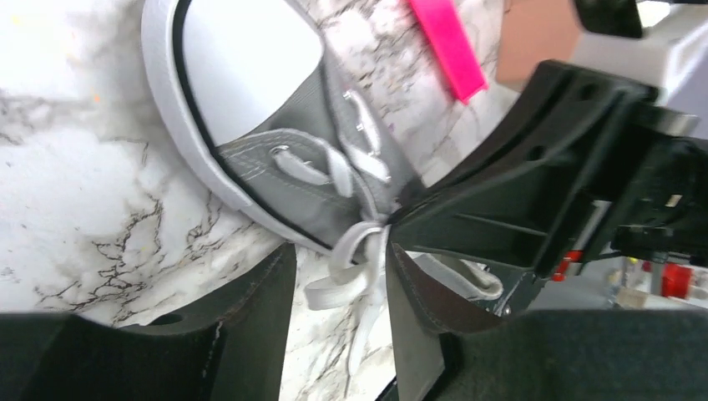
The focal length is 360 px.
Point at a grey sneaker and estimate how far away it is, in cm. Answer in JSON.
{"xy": [286, 144], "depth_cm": 15.5}
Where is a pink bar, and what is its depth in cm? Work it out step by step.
Position in the image: (441, 24)
Edges: (435, 53), (467, 38)
Size in the image = √((467 − 435)² + (53 − 38)²) = 35 px
Real size ≈ 2.7 cm
Distance = focal length × real size ÷ size in the image = 360 × 2.7 ÷ 35 = 27.8 cm
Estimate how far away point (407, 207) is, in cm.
18.6
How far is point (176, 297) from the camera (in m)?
0.175
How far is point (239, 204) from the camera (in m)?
0.169
